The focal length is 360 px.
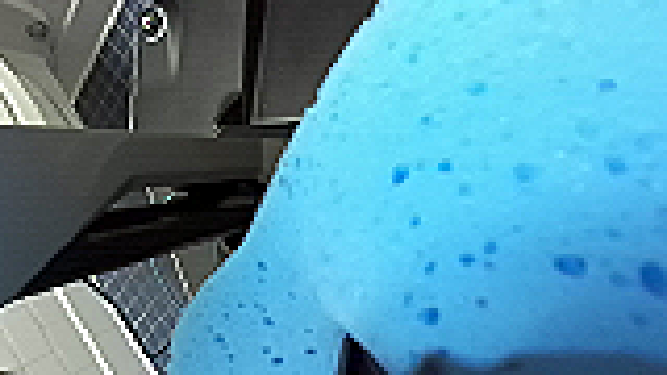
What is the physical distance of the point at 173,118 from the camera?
21.87 inches

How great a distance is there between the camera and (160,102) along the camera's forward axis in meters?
0.57

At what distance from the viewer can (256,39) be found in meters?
0.53

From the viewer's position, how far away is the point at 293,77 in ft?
1.68

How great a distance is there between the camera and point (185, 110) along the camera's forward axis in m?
0.55

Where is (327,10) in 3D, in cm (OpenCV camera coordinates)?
(-0.9, -24.5, 50.2)

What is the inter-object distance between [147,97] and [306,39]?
282 mm

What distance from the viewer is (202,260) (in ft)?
1.71

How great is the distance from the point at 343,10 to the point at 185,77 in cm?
25.9

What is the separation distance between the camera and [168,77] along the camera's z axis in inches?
22.26

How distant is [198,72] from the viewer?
1.777 feet

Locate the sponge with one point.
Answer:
(481,177)

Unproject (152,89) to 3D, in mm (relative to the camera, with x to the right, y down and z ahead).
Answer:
(-295, -160, 579)
